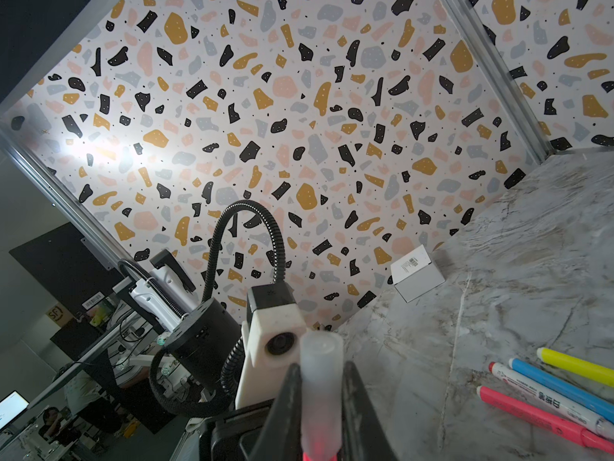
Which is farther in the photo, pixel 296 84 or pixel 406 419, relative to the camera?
pixel 296 84

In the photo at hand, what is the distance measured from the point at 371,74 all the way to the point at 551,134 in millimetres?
455

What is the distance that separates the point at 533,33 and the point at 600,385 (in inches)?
23.12

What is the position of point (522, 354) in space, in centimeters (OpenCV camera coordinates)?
(26.9, 14.4, 30.6)

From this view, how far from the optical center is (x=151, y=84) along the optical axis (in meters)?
0.674

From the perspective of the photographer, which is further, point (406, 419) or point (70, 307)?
point (70, 307)

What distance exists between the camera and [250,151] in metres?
0.688

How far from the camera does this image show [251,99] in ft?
2.187

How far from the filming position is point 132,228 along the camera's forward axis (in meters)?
0.726

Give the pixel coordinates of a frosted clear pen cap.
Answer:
[320, 391]

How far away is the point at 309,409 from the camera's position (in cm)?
8.3

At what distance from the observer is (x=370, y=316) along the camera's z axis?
0.609 meters

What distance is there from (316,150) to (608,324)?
0.591 meters

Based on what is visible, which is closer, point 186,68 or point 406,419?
point 406,419

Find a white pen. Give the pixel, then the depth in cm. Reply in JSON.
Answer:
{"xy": [553, 401], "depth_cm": 24.1}

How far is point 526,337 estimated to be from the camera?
317 millimetres

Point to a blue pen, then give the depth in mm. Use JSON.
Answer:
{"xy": [581, 399], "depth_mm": 229}

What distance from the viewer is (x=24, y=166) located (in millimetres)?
685

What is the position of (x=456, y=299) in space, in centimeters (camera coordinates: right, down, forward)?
(27.3, 11.6, 45.3)

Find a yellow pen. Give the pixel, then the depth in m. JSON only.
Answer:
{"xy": [612, 379], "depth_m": 0.225}

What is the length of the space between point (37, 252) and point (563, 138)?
4.475 feet
